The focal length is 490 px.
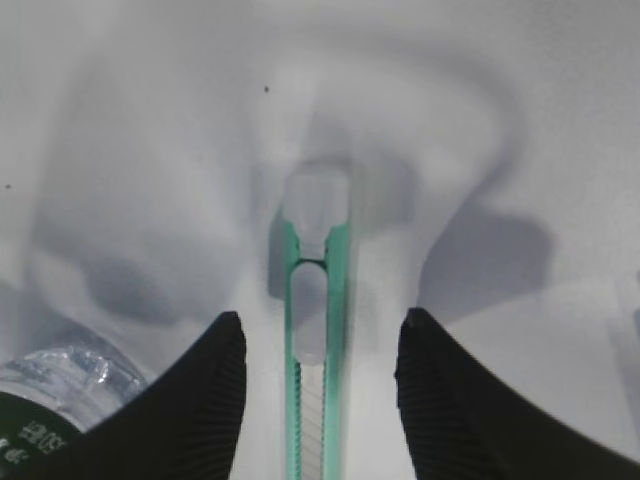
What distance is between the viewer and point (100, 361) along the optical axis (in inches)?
5.87

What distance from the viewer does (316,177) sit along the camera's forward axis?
0.378 ft

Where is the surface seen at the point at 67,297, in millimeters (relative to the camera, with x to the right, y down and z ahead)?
(-79, 24, 153)

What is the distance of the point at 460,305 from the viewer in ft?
0.414

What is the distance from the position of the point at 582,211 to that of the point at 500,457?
0.070 m

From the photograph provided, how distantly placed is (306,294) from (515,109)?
0.212 feet

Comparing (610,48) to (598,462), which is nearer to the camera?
(598,462)

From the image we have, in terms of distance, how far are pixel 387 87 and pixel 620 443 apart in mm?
110

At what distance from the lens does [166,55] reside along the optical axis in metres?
0.122

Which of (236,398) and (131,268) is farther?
(131,268)

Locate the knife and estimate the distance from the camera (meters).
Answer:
(315, 351), 0.126 meters

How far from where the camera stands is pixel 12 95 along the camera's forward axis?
135 mm

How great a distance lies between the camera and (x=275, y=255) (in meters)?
0.133

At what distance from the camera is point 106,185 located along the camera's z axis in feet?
0.452

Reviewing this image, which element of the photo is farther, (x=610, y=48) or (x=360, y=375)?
(x=360, y=375)

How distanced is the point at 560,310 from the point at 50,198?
0.464ft

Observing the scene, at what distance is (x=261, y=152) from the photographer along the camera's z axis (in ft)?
0.410

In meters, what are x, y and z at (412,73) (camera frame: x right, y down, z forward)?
(0.021, -0.033, 0.111)
